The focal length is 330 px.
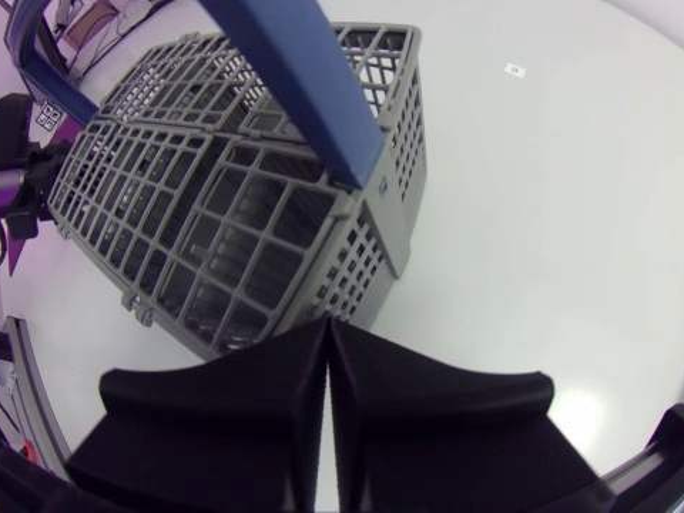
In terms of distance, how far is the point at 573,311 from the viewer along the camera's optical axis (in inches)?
6.35

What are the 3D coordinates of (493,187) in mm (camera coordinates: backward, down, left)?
(-201, -46, -104)

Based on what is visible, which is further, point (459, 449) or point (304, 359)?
point (304, 359)

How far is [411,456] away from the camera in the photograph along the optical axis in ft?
0.121

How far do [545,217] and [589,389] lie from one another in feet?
0.382

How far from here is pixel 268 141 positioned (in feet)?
0.393

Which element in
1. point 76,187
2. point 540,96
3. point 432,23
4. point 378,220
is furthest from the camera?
point 432,23

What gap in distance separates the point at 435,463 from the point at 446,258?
172mm

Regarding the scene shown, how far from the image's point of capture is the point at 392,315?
19.5 centimetres

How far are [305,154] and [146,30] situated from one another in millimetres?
841

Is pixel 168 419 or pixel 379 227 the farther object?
pixel 379 227

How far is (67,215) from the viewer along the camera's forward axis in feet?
0.471

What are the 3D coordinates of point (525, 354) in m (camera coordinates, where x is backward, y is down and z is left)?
(-0.164, 0.059, -0.108)

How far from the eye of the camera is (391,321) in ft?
0.638

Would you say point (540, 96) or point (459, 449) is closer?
point (459, 449)

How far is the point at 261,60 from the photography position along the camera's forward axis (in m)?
0.061

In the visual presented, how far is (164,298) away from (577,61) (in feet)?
1.230

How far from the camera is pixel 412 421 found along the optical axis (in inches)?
1.51

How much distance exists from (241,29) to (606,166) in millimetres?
256

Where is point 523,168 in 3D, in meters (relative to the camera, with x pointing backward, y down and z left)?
(-0.198, -0.060, -0.129)

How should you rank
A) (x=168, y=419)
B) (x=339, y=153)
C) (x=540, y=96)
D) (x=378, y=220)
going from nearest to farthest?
(x=168, y=419)
(x=339, y=153)
(x=378, y=220)
(x=540, y=96)

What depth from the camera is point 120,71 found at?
49.7 cm

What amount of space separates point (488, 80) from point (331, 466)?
1.038ft
